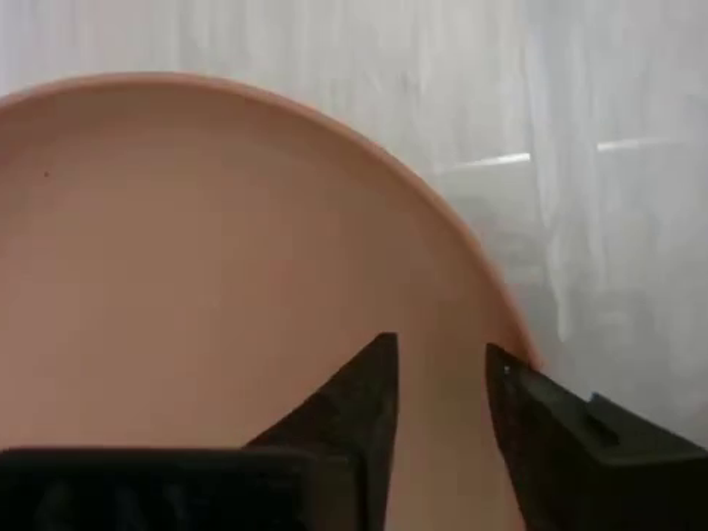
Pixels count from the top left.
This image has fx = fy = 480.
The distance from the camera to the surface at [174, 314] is 13.1 cm.
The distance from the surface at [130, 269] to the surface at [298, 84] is 6.6 cm.
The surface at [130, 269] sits 13.2 cm from the camera.
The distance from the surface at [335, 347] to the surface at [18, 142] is 9.8 cm.
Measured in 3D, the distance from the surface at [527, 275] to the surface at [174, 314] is 9.3 cm.
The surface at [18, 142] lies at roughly 12.9 cm from the camera.
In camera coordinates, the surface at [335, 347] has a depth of 12.4 cm.
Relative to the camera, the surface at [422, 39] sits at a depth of 11.6 cm.
